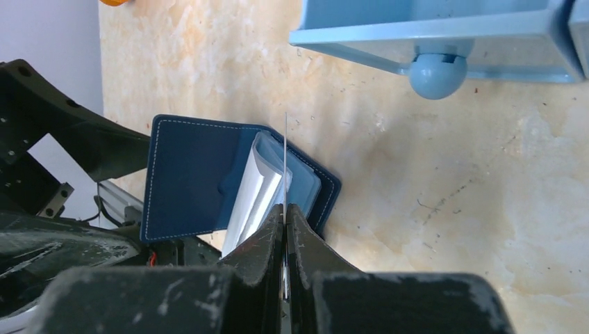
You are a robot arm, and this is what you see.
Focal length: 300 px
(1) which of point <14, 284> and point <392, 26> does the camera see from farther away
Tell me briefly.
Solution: Probably point <14, 284>.
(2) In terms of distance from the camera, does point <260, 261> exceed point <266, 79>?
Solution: no
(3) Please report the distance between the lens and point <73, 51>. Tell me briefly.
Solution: I'd say 563 millimetres.
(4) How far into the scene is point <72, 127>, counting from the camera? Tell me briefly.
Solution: Somewhere near 217 millimetres.
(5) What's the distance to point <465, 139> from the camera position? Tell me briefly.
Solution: 136 millimetres or so.
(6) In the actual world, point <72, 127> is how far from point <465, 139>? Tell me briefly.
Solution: I get 254 millimetres.
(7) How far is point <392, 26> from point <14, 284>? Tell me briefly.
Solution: My estimate is 219 millimetres.
